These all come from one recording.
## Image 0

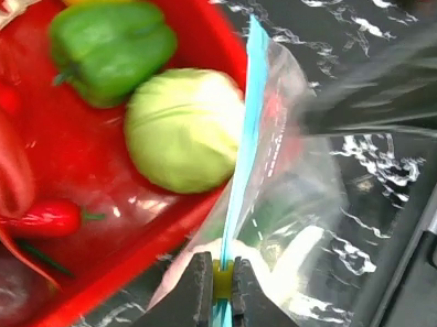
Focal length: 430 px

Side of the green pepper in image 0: left.
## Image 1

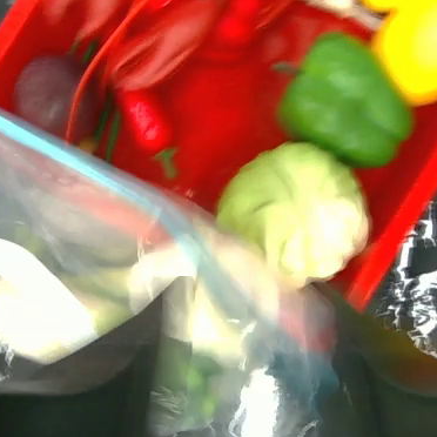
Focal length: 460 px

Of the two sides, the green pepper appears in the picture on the right.
